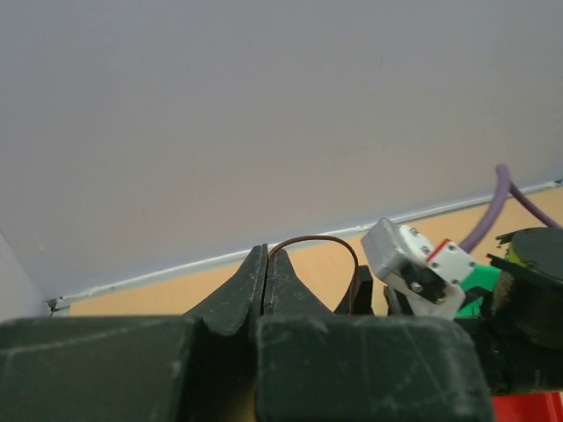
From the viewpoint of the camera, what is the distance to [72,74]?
1.510 feet

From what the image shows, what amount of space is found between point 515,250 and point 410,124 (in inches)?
19.26

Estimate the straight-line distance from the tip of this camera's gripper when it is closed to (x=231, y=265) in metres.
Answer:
0.524

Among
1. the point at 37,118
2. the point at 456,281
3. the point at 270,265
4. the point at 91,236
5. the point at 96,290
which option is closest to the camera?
the point at 270,265

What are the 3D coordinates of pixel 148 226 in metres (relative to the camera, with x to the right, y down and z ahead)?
(-0.241, 0.019, 0.609)

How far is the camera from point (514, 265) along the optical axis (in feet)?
0.682

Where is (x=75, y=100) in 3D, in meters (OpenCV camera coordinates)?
(-0.292, -0.161, 0.477)

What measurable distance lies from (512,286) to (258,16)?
0.463 metres

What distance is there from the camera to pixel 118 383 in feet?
0.102

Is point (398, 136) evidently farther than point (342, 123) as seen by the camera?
Yes

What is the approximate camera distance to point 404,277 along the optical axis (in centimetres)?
21.5

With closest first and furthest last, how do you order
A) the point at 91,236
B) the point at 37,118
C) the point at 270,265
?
the point at 270,265 → the point at 37,118 → the point at 91,236

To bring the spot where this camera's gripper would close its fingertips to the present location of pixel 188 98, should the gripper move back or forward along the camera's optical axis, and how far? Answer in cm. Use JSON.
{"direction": "forward", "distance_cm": 37.0}

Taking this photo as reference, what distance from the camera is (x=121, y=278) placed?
647 millimetres

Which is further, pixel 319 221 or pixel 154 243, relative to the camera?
pixel 319 221

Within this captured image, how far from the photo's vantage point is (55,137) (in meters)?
0.494

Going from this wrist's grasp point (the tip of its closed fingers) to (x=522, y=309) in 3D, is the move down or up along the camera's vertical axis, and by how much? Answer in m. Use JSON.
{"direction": "down", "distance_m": 0.042}

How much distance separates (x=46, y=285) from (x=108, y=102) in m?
0.357

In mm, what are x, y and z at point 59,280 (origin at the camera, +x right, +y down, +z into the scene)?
(-404, 115, 613)

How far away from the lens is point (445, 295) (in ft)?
0.723

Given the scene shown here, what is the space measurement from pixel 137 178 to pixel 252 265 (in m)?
0.504

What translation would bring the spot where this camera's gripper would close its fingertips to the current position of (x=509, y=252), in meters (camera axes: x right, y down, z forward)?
(0.150, 0.007, 0.069)

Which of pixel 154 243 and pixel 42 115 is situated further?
pixel 154 243

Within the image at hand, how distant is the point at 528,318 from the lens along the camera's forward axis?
0.211 metres

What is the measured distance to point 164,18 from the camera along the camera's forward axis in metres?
0.457

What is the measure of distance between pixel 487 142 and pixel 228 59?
567 millimetres

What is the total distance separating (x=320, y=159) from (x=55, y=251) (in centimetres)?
48.9
